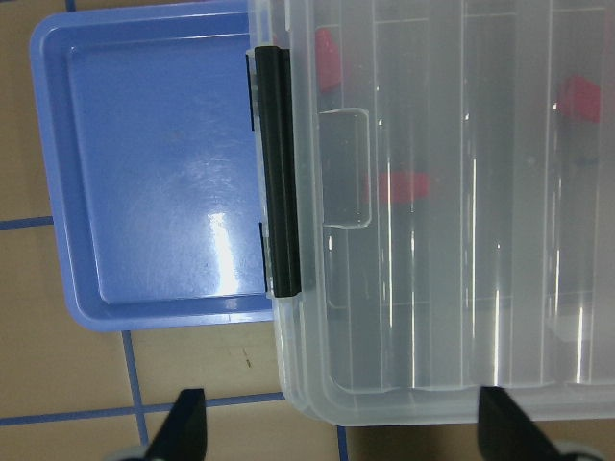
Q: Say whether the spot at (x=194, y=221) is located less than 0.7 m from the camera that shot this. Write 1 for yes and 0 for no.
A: 1
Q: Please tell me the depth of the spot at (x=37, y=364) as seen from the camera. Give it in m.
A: 0.521 m.
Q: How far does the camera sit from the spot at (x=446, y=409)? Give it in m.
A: 0.337 m.
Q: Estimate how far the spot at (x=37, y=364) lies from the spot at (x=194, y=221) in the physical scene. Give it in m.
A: 0.257 m.
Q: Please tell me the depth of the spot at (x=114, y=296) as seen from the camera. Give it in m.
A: 0.506 m.
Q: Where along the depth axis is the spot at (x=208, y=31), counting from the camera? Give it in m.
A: 0.458 m.
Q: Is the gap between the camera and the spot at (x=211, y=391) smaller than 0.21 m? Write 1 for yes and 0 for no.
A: 0
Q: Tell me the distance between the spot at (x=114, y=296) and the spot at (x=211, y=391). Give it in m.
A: 0.158 m.
